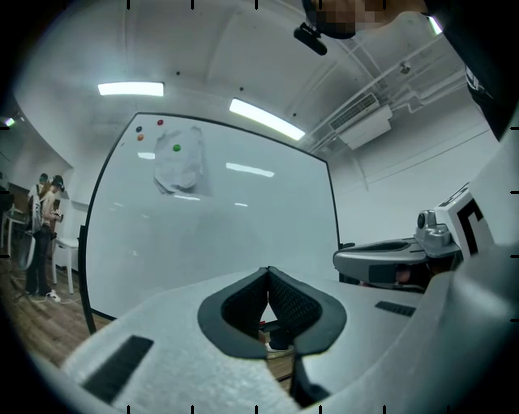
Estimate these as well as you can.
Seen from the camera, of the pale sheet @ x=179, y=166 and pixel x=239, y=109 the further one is pixel x=239, y=109.
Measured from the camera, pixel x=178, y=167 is 40.8 cm away.
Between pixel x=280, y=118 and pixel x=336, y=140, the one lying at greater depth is pixel x=336, y=140.
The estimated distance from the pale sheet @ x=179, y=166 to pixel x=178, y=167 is 0.7 cm.
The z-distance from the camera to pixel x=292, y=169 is 63.8 cm.
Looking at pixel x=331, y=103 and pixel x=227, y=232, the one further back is pixel x=331, y=103.
